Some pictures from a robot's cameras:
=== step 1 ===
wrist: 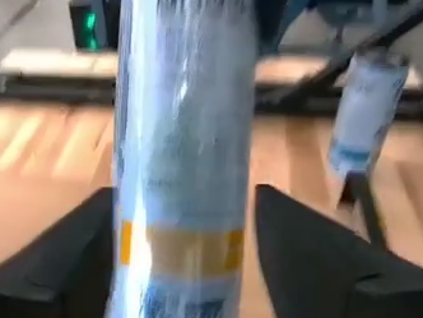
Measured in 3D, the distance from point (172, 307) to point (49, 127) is 57.7cm.
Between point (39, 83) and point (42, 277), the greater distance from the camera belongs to point (39, 83).
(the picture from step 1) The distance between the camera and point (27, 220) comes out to 28.6cm.
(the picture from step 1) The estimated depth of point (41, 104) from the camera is 65.8cm.
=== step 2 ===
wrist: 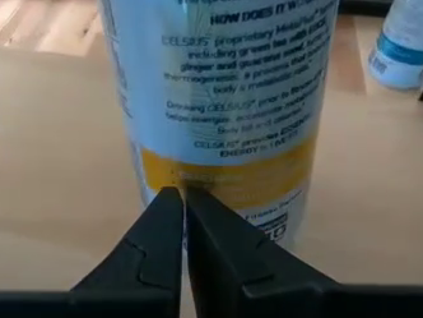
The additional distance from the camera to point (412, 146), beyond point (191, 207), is 9.9cm.
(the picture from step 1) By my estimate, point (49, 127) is 61.2cm from the camera.
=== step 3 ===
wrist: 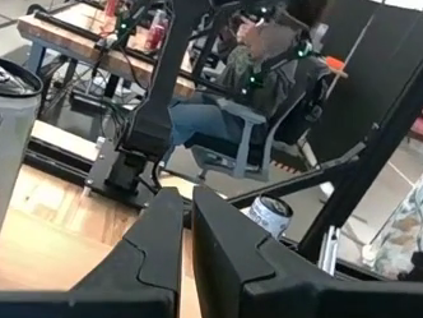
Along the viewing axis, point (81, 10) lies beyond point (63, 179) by 131.8cm.
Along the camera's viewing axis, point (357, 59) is 412.0cm out.
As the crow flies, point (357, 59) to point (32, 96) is 426.3cm.
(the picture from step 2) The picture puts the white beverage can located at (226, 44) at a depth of 8.2cm.
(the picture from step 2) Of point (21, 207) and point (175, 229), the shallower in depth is point (175, 229).
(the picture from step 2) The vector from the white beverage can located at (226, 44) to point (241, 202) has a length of 4.6cm.
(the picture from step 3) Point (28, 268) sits 31.3cm from the camera.
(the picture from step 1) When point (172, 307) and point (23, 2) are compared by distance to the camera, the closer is point (172, 307).
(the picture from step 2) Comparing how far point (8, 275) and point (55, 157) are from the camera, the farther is point (55, 157).
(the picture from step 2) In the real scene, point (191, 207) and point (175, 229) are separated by 1.3cm, point to point.
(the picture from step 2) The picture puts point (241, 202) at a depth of 11.3cm.
